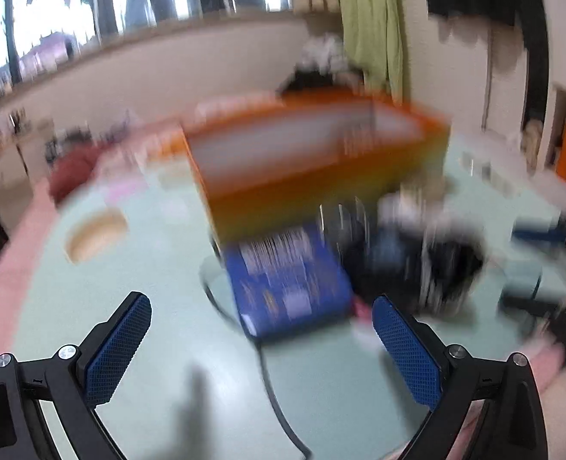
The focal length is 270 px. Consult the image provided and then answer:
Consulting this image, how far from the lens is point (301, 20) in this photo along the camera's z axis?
1179 mm

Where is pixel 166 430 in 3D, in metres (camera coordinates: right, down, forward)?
(-0.055, 0.102, 0.096)

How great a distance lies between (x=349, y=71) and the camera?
122.8 cm

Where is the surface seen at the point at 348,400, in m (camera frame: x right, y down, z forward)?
(0.034, 0.084, 0.109)

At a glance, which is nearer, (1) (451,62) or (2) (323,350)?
(2) (323,350)

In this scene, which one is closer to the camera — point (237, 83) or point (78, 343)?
point (78, 343)

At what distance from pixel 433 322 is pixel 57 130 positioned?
1727 mm

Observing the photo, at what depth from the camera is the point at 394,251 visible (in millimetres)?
134

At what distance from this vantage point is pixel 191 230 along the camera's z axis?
216 millimetres

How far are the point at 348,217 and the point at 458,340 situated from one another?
10.9 cm

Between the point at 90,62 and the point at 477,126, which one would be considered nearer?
the point at 477,126

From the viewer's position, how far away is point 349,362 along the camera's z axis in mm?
126

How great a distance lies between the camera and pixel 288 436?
9.7 cm

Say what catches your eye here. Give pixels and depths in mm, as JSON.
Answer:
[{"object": "blue tin", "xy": [289, 282], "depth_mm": 143}]

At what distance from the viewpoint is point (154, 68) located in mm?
1087

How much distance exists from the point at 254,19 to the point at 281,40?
203mm

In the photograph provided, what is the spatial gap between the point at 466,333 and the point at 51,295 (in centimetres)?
31.3

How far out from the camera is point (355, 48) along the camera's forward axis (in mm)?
1052
